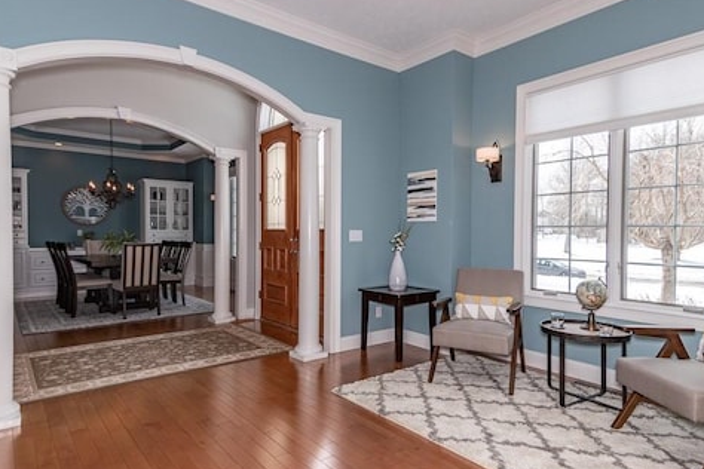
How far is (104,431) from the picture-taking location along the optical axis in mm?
2794

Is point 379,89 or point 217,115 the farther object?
point 217,115

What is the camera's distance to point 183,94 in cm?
613

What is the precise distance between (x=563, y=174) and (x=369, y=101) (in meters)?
2.10

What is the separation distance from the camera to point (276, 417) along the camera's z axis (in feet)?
9.75

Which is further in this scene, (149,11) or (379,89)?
(379,89)

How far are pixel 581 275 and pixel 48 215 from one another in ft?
30.6

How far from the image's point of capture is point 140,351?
4586 millimetres

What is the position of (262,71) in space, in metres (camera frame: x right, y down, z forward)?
(-0.78, -1.43, 4.07)

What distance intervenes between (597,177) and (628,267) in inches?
31.1

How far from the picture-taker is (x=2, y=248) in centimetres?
288

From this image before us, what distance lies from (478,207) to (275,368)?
8.26 ft

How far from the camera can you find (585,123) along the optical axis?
373cm

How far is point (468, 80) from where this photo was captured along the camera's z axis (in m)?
4.59

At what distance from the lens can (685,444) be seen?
8.09ft

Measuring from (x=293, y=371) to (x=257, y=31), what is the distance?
2.99 metres

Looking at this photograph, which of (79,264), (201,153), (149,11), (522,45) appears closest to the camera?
(149,11)

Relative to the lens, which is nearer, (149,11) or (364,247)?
(149,11)

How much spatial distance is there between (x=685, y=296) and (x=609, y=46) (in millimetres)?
2019

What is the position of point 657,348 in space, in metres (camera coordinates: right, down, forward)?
(2.27, 0.84, 3.22)

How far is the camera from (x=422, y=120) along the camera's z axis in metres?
4.80

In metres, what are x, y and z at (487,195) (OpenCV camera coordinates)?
(1.36, -0.39, 4.46)

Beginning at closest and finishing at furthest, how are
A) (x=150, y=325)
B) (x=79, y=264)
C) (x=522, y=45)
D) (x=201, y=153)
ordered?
(x=522, y=45) < (x=150, y=325) < (x=79, y=264) < (x=201, y=153)
